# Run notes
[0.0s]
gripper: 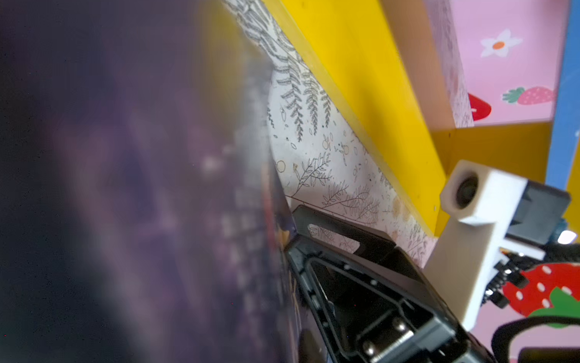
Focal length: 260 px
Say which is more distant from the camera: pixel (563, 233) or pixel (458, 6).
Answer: Pixel (458, 6)
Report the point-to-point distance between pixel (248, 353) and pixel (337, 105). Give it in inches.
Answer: Around 7.4 inches
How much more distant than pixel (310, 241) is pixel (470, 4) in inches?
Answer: Around 13.8 inches
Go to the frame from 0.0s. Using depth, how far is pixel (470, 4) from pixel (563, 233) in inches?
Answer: Around 18.9 inches
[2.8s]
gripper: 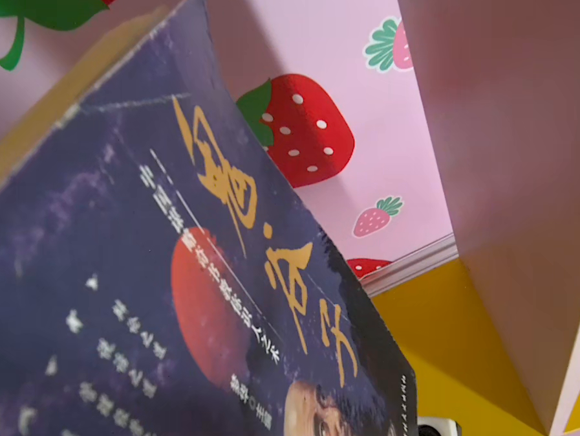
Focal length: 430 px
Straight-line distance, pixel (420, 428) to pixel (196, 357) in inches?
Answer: Around 8.1 inches
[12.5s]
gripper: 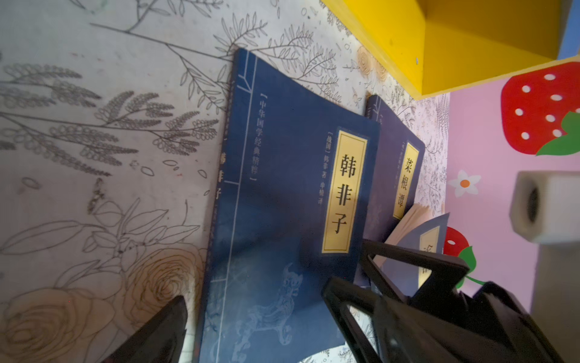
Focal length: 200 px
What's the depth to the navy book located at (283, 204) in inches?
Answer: Around 5.4 inches
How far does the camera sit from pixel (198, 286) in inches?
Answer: Around 4.3 inches
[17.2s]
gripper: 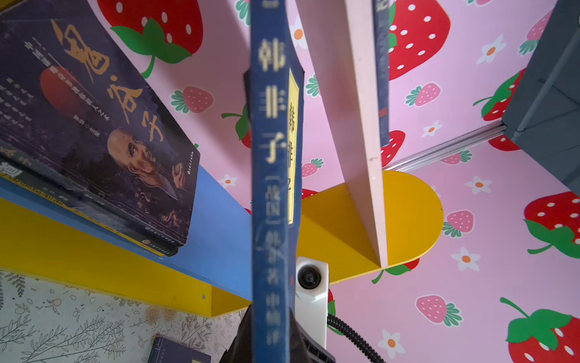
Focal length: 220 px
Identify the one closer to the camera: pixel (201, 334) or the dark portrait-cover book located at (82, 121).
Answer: The dark portrait-cover book located at (82, 121)
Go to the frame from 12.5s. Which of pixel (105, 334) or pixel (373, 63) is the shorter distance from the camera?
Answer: Pixel (105, 334)
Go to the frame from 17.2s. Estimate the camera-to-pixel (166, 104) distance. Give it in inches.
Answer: Around 19.8 inches
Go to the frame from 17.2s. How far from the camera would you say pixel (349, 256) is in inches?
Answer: Around 17.8 inches
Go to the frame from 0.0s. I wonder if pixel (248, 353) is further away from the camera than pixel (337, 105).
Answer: No
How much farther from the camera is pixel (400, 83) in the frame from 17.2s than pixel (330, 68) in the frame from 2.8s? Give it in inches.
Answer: 3.5 inches
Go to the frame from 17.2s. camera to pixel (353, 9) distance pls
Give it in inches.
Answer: Around 4.6 inches
